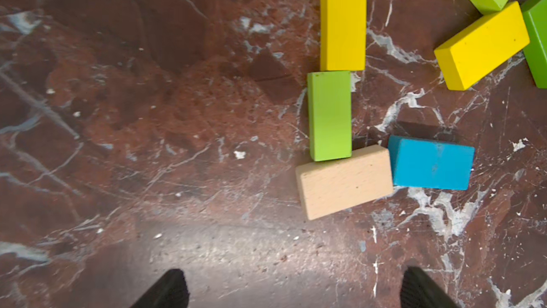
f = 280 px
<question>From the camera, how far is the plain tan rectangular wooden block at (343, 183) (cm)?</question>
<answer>~17.6 centimetres</answer>
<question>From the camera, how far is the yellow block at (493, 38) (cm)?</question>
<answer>~18.8 centimetres</answer>
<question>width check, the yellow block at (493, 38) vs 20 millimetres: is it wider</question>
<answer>Yes</answer>
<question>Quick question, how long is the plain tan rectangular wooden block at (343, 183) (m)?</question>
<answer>~0.062 metres</answer>
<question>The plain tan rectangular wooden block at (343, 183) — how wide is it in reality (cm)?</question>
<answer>~3.0 centimetres</answer>
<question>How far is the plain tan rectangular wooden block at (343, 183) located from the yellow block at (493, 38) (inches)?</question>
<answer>~5.4 inches</answer>
